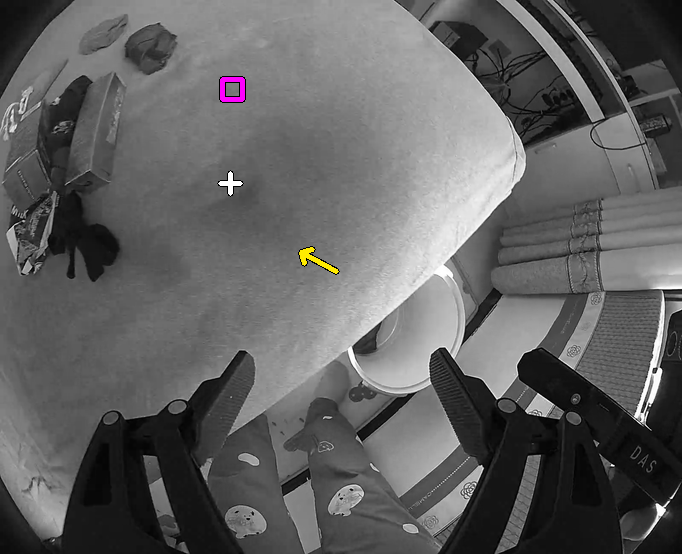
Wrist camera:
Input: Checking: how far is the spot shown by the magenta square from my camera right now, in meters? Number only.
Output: 0.162
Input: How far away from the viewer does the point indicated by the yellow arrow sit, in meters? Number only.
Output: 0.177
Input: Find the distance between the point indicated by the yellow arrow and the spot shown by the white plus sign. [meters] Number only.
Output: 0.074
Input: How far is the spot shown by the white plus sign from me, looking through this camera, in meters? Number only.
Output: 0.166
